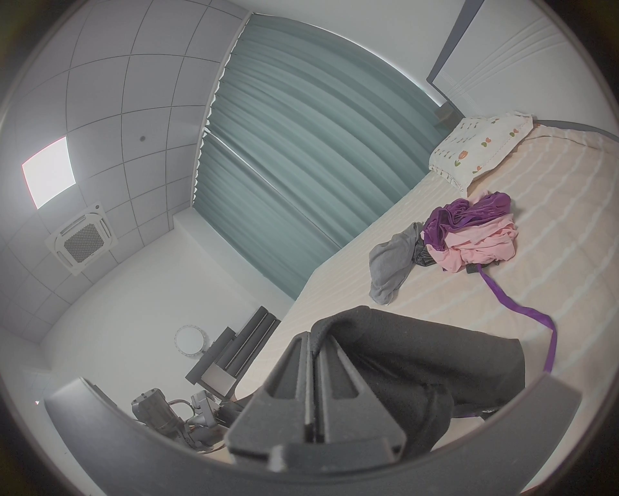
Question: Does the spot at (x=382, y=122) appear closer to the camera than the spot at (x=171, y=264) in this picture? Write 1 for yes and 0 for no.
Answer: 1

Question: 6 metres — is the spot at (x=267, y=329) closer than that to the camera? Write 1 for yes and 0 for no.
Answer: 1

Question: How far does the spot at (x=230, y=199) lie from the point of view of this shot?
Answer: 2.36 metres.

